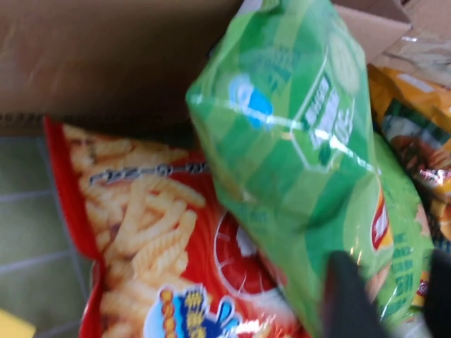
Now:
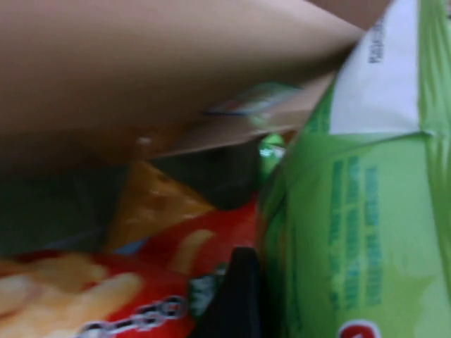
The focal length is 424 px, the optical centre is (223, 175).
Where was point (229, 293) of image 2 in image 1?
on the gripper
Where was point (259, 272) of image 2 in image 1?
on the gripper
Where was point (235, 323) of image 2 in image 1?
on the gripper
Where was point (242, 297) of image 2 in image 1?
on the gripper
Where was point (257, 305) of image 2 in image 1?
on the gripper
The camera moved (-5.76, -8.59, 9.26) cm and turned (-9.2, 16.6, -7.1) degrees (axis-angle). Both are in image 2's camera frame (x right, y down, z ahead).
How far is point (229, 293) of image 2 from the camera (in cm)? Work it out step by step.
In image 1: it moves with the camera, so can't triangulate
Depth ≈ 8.8 cm
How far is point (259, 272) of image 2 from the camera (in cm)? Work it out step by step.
In image 1: it moves with the camera, so can't triangulate
Depth ≈ 9.8 cm
